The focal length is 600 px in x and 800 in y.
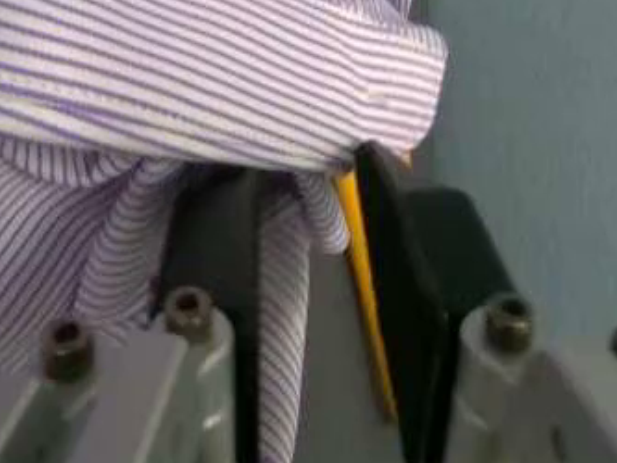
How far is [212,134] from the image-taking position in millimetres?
121

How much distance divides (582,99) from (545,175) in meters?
0.040

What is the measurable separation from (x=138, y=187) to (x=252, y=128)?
27 millimetres

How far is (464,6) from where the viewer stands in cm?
42.2

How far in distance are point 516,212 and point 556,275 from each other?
0.122ft

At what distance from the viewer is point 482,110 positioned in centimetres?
40.2

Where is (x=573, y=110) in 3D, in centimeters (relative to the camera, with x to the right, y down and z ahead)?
(16.0, -5.5, 37.1)

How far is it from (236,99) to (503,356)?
0.207ft

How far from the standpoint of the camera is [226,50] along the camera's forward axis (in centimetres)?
12.1

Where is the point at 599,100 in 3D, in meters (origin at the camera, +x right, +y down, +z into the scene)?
(0.172, -0.059, 0.365)

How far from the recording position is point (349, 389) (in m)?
0.289

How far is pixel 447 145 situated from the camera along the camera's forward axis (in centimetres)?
41.1

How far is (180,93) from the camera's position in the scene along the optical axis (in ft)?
0.382

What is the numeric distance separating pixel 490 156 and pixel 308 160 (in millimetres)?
283

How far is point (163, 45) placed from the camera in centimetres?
11.4

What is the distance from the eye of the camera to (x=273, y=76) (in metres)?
0.128

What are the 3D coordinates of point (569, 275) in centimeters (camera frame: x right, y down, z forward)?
(15.0, 1.8, 35.8)

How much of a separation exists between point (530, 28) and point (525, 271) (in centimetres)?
11.9

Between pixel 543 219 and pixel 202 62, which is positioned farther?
pixel 543 219
